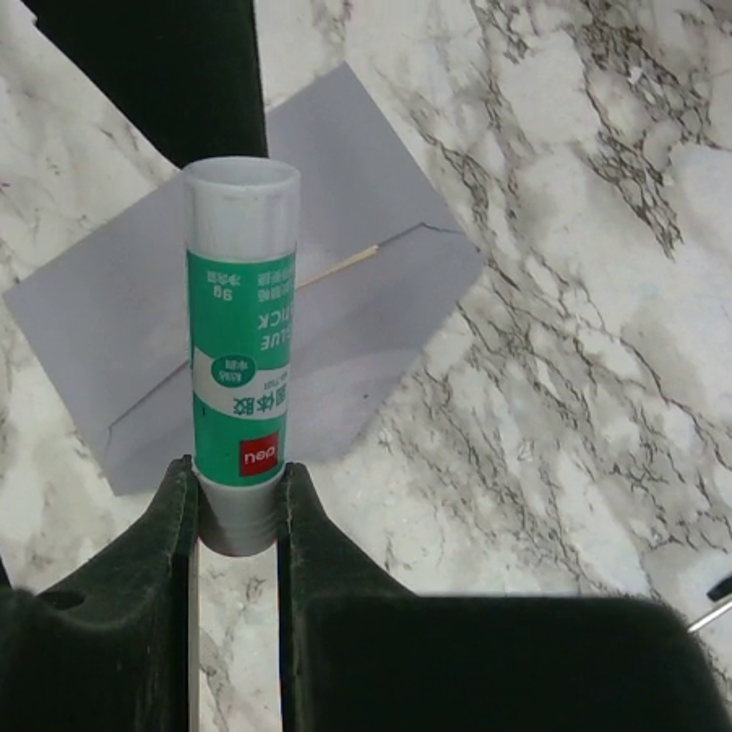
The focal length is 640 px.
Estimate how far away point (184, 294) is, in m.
0.331
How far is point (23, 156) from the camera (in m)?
0.348
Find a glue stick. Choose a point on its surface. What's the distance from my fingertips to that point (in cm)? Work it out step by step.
Where the fingertips would meet: at (251, 477), depth ≈ 14.9 cm
Glue stick: at (241, 198), depth ≈ 9.6 cm
Forward = object depth − fingertip depth = 9.6 − 14.9 = -5.3 cm
Right of the fingertips ≈ 0.1 cm
Down from the fingertips ≈ -4.9 cm
Distance = √(forward² + right² + down²) = √((-5.3)² + 0.1² + (-4.9)²) = 7.2 cm
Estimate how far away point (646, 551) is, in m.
0.303
